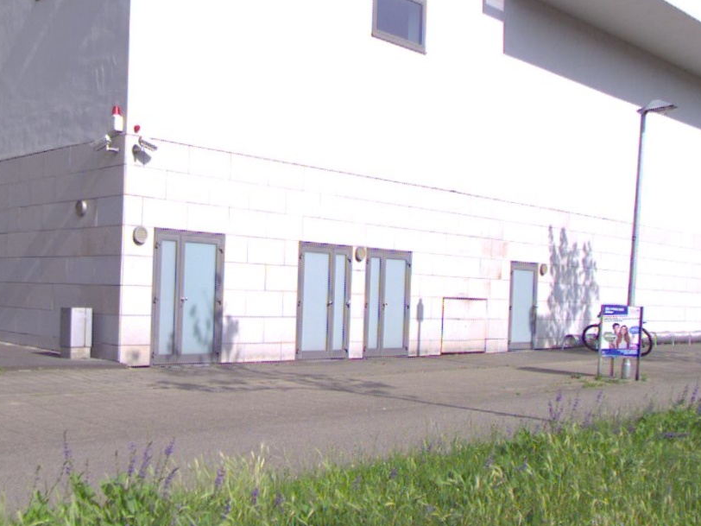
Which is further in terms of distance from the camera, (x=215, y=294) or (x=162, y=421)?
(x=215, y=294)

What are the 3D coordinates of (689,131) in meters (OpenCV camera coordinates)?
(10.52, -3.95, 29.29)

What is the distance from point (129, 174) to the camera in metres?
13.2

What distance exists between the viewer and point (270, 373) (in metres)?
13.1

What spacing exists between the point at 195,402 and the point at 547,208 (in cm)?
1507

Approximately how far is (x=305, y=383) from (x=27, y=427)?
5256mm

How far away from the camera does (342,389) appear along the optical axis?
1166 centimetres

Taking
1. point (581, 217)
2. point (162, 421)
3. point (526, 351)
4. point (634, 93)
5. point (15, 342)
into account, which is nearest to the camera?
point (162, 421)

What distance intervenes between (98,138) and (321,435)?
7.23 meters

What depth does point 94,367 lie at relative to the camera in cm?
1242

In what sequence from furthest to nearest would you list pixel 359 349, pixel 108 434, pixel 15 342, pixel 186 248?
pixel 359 349 > pixel 15 342 > pixel 186 248 > pixel 108 434

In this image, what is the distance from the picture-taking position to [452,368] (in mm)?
15538

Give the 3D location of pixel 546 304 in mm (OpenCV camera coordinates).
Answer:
(4910, 1047, 22882)

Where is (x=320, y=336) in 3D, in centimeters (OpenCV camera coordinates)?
(-60, 137, 1655)

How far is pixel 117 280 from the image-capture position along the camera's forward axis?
1321 cm

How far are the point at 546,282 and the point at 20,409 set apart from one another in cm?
1676

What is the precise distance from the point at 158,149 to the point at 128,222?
1290 millimetres

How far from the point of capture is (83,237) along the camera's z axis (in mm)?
13986

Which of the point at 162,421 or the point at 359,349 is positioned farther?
the point at 359,349

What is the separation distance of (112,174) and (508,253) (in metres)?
11.1

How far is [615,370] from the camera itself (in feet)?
54.3

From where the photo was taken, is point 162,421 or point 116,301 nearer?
point 162,421

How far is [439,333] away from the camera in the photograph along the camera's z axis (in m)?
19.4
